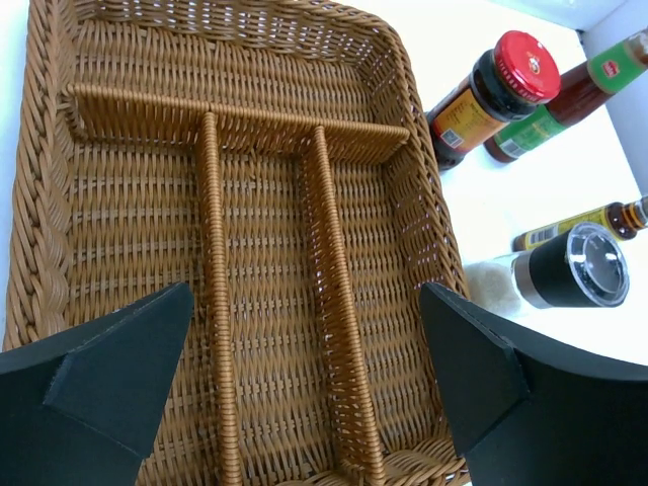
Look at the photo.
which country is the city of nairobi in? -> nairobi is in kenya.
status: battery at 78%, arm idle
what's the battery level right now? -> the battery is at 78%.
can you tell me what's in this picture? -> a gripper's two dark fingers are over an empty brown woven basket with dividers, with several bottles and jars on the white surface to its right.
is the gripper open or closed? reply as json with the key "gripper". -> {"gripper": "open"}
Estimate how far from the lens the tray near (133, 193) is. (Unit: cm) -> Approximately 28.4 centimeters
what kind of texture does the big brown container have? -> it has a woven, wicker-like texture.
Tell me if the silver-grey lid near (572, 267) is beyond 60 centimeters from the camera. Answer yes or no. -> No
